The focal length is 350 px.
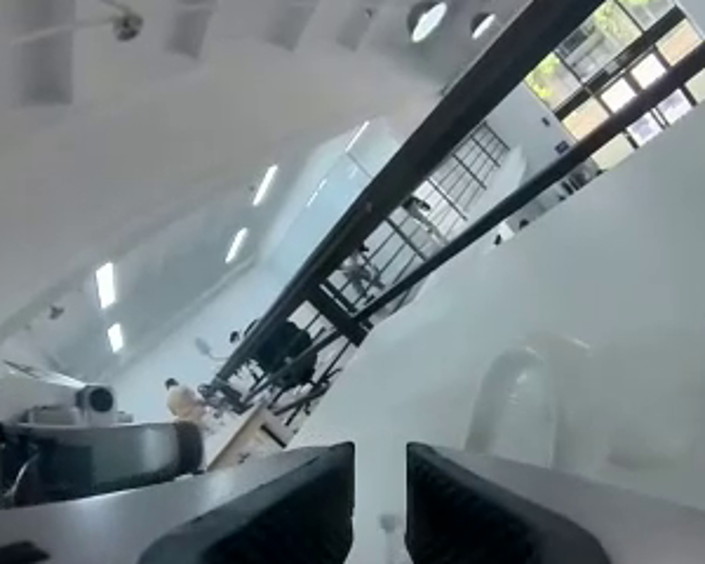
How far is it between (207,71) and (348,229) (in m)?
4.391

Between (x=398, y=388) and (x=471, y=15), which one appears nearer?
(x=398, y=388)

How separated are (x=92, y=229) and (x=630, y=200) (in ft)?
12.062

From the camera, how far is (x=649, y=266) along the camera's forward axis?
272mm

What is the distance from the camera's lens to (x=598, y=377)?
246mm

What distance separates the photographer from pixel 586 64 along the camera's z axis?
6.080 meters

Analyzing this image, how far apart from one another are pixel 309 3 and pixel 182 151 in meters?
3.043

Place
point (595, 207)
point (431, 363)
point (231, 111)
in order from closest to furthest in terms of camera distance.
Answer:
point (595, 207) < point (431, 363) < point (231, 111)

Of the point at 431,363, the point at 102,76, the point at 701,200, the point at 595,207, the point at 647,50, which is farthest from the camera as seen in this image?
the point at 647,50

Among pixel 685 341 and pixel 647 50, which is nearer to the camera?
pixel 685 341

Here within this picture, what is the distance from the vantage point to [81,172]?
287.0cm

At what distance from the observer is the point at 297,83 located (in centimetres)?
495.4

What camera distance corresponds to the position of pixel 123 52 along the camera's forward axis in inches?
120.33

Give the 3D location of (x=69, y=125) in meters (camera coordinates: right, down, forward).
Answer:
(-2.829, -1.534, 2.876)

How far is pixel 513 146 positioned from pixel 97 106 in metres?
7.830

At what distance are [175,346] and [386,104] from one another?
6.624m

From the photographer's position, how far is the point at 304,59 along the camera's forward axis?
521.4cm

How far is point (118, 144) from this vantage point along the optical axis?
3161mm

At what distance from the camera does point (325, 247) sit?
1129mm

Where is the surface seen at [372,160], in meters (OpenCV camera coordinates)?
(0.395, -2.490, 7.073)

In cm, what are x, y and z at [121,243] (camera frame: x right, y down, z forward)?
(-212.8, -35.1, 297.4)

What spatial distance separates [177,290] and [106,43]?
539.9cm

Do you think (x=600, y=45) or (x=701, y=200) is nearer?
(x=701, y=200)
